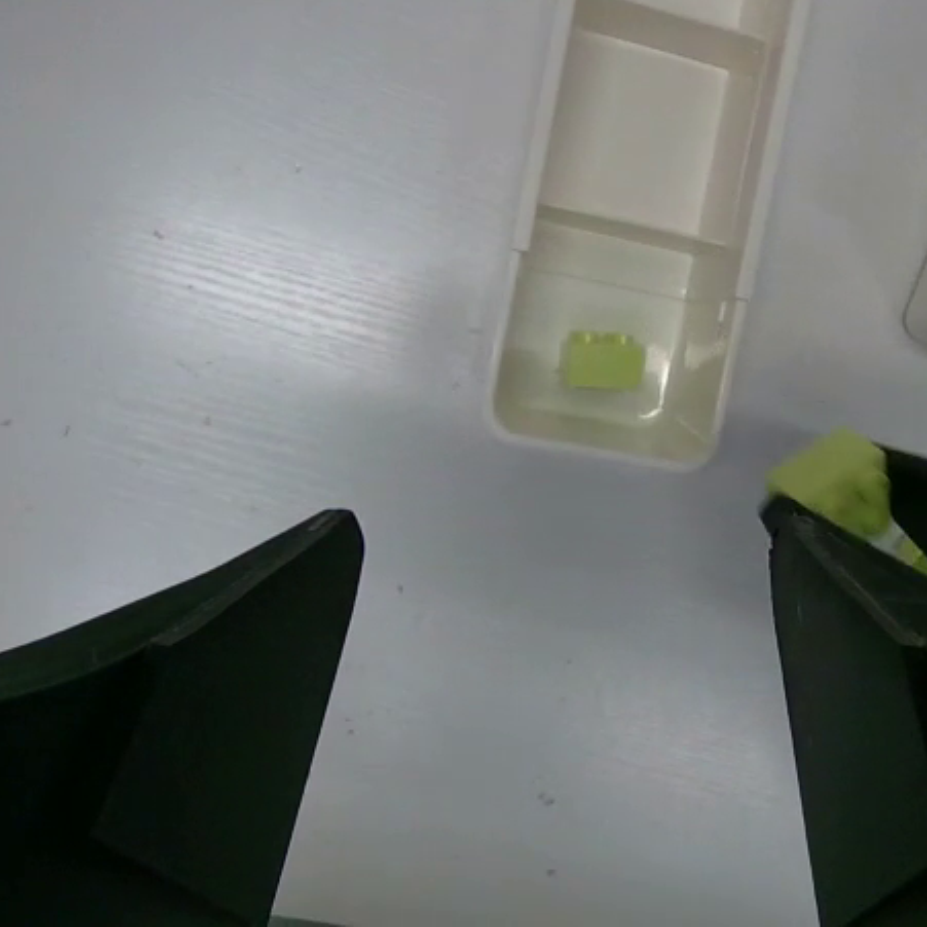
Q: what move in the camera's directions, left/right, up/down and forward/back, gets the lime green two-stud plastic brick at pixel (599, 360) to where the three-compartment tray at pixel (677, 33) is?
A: Right: 0.034 m, up: 0.141 m, back: 0.002 m.
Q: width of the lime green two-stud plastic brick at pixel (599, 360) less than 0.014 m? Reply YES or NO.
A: NO.
